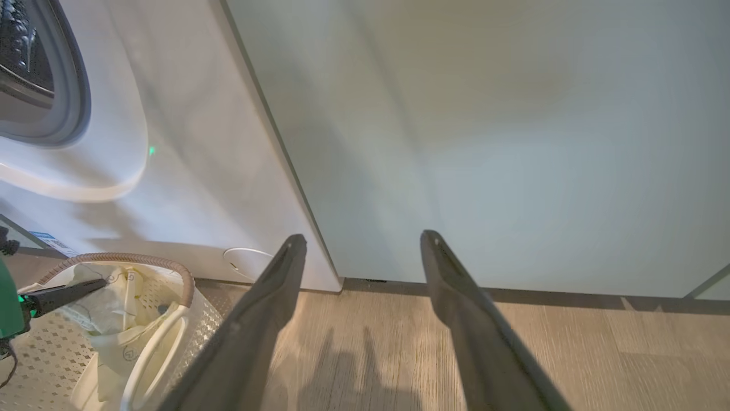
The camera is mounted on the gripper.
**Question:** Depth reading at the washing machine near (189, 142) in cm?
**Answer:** ~24.0 cm

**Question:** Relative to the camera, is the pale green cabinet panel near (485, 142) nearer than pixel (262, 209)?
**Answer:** yes

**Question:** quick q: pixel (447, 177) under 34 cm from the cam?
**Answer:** yes

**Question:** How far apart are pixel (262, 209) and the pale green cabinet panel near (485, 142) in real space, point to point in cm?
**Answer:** ~22.5 cm

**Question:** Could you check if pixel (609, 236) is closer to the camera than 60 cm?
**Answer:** yes

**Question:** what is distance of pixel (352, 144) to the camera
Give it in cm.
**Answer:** ~21.4 cm

